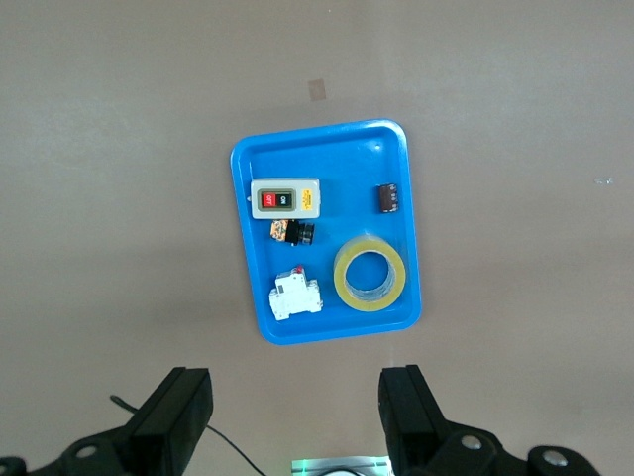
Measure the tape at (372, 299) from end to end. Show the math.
True size: about 11.8 cm
Opposite edges: (369, 235), (369, 310)
Size in pixels = 310 - 235 = 75 px
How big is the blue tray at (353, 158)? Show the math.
True size: about 33.0 cm
Opposite edges: (315, 128), (343, 337)
Size in pixels = sqrt((343 - 315)^2 + (337 - 128)^2) = 211 px
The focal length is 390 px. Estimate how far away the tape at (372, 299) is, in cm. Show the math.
Depth = focal length * true size / size in pixels = 390 * 11.8 / 75 = 61.4 cm
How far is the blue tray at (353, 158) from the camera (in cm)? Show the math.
Depth = focal length * true size / size in pixels = 390 * 33.0 / 211 = 61.0 cm
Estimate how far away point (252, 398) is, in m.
0.678
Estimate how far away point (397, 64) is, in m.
0.573
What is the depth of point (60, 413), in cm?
67.9
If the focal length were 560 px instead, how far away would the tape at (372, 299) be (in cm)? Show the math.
Depth = focal length * true size / size in pixels = 560 * 11.8 / 75 = 88.1 cm
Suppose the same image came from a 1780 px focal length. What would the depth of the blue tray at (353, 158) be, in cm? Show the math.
Depth = focal length * true size / size in pixels = 1780 * 33.0 / 211 = 278.4 cm
